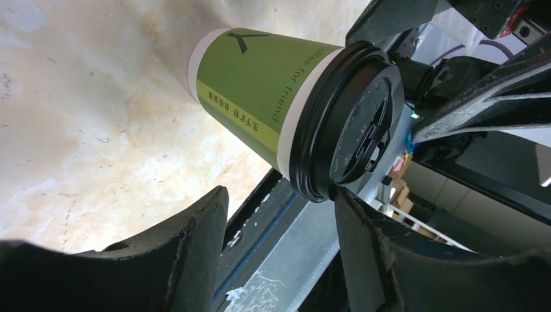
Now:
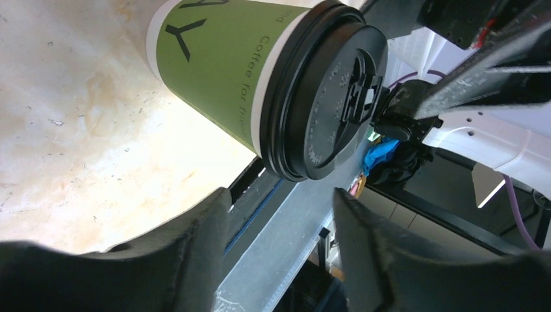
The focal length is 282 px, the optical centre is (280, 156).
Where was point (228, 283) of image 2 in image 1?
[268, 263]
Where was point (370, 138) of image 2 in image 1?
[413, 115]
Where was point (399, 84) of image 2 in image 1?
[443, 60]
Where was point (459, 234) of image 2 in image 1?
[520, 211]
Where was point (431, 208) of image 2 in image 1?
[487, 182]
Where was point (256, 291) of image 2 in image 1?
[297, 269]
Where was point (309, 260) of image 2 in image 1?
hidden
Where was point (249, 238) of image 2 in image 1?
[287, 222]
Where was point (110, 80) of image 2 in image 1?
[145, 97]
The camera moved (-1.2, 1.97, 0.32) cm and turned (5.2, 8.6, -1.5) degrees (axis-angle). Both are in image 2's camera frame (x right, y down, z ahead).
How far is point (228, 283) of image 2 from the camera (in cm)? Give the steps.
Same point in image 1: (268, 263)
Lens distortion: small
Corrected for the turn = (268, 263) rotated by (-5.2, -8.6, 1.5) degrees = (220, 295)
Shift in y = 295 - 283 = 12 px
Pixels from centre = 295 - 156 = 139 px
Depth = (focal length * move down - pixels from centre * move ahead) / shift = (282 * 1.97 - 139 * 0.32) / 12 = (555.54 - 44.48) / 12 = 511.06 / 12 = 42.6 cm
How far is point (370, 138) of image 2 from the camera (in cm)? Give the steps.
Same point in image 1: (413, 115)
Lens distortion: small
Corrected for the turn = (413, 115) rotated by (-5.2, -8.6, 1.5) degrees = (364, 145)
Shift in y = 145 - 138 = 7 px, too small to triangulate
Depth: about 79.2 cm
